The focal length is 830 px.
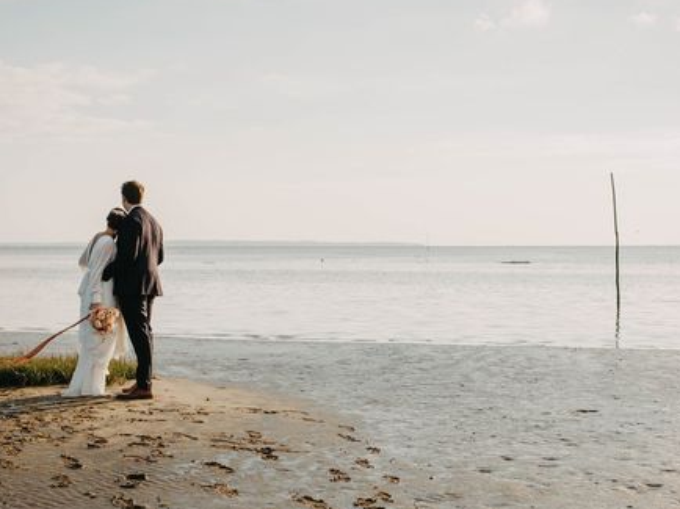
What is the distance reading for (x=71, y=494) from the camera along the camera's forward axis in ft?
21.5

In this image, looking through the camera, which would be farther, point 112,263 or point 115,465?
point 112,263

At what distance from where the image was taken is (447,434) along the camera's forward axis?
31.0 feet

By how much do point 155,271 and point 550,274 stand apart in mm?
66447

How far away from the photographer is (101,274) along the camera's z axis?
34.0 ft

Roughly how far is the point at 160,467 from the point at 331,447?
1.99m

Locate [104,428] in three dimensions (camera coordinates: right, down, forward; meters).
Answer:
(-2.50, 1.85, 8.78)

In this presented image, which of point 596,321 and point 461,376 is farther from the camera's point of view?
point 596,321

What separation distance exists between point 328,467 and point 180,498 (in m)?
1.71

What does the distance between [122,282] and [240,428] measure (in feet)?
8.16

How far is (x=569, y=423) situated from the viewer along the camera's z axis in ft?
33.2

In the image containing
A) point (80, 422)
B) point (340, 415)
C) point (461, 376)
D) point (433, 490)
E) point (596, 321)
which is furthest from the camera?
point (596, 321)

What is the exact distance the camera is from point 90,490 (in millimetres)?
6653

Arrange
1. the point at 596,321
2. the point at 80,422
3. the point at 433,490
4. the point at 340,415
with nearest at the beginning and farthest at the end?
the point at 433,490 → the point at 80,422 → the point at 340,415 → the point at 596,321

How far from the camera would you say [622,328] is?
80.9 feet

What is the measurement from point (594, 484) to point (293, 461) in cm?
281

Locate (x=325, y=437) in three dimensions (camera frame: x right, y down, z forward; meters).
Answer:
(-0.16, 2.05, 9.16)

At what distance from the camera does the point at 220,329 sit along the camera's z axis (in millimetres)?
24550

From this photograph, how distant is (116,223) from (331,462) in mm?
4398

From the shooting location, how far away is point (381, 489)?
703 cm

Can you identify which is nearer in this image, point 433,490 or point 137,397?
point 433,490

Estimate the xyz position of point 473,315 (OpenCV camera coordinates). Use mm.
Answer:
(4842, 2213, 29675)

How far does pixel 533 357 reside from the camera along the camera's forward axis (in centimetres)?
1691
